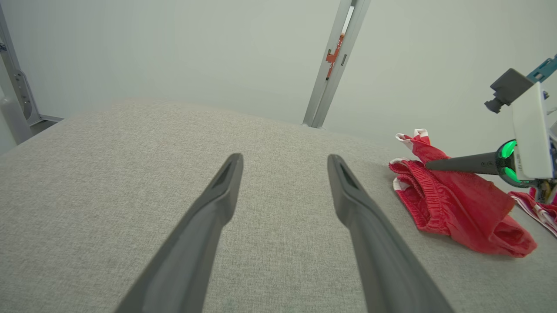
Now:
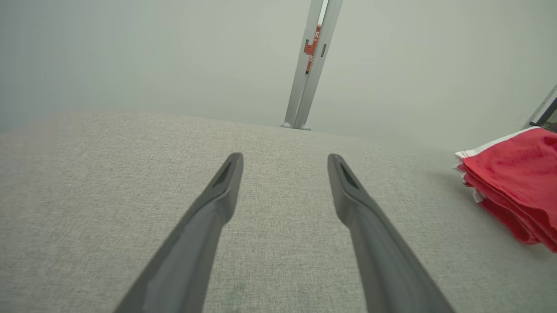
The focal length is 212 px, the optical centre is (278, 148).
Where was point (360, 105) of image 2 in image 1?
[374, 112]
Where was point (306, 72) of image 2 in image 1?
[326, 78]
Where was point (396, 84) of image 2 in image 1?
[410, 94]
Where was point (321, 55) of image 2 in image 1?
[341, 64]
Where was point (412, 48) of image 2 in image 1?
[428, 61]
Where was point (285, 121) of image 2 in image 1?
[303, 121]
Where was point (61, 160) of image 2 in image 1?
[134, 134]
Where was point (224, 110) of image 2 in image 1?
[249, 107]
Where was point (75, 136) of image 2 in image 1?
[140, 117]
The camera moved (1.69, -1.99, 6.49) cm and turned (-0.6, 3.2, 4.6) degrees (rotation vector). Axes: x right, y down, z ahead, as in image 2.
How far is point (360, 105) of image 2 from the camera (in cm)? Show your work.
In image 1: (374, 112)
Lens distortion: small
With the camera's turn undone = (374, 112) rotated by (0.6, -3.2, -4.6) degrees = (357, 104)
Shift in x = 357 - 360 = -3 px, too small to triangulate
Depth ≈ 72.0 cm
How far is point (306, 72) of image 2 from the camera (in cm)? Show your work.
In image 1: (326, 78)
Lens distortion: small
With the camera's turn undone = (326, 78) rotated by (0.6, -3.2, -4.6) degrees = (308, 73)
Shift in x = 308 - 306 = 2 px, too small to triangulate
Depth ≈ 64.9 cm
